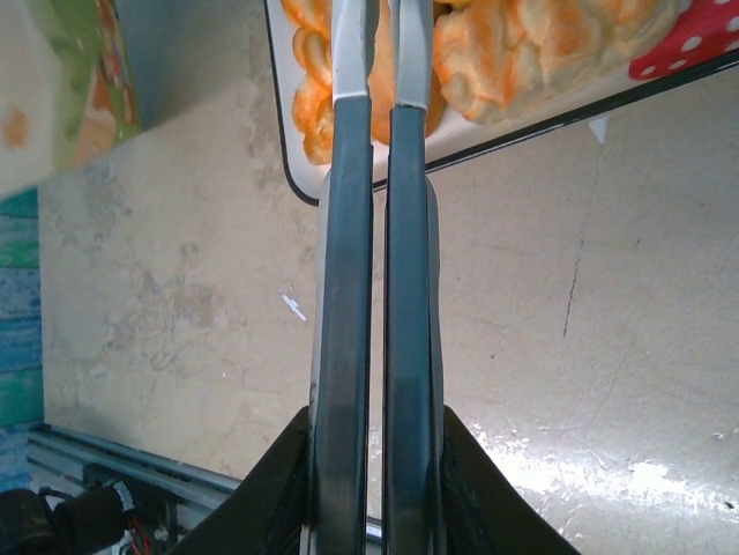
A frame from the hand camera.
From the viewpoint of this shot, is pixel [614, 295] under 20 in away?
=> Yep
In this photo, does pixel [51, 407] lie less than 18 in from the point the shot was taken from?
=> Nope
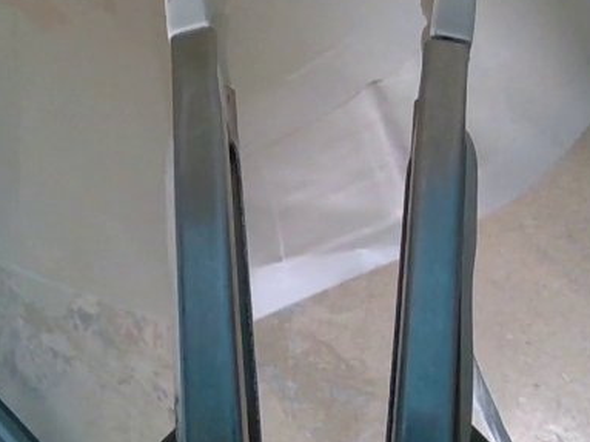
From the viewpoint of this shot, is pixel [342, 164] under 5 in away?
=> Nope
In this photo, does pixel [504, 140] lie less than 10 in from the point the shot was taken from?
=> Yep
